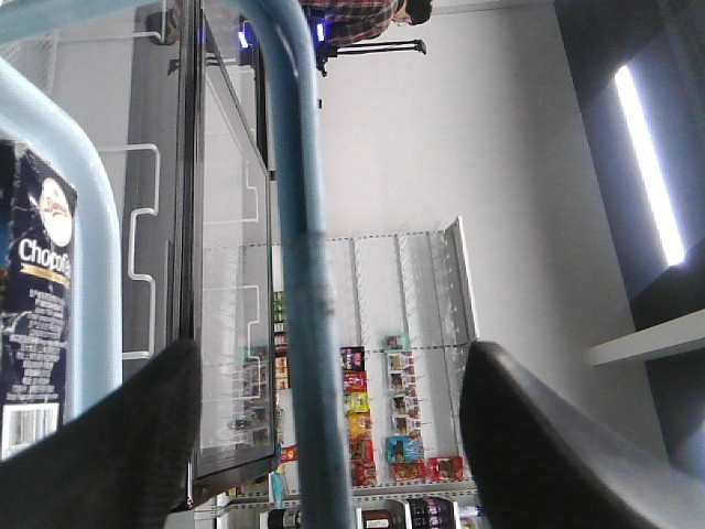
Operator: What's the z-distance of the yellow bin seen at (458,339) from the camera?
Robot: This image doesn't seem to have a yellow bin in it.
Operator: How far off is the point at (314,447) from whoever took this picture?
Robot: It's about 9.7 centimeters away.
Operator: Are the camera and the point at (199,141) more than 200 centimeters apart?
Robot: nope
Operator: Find the basket and give the pixel.
Robot: (295,220)
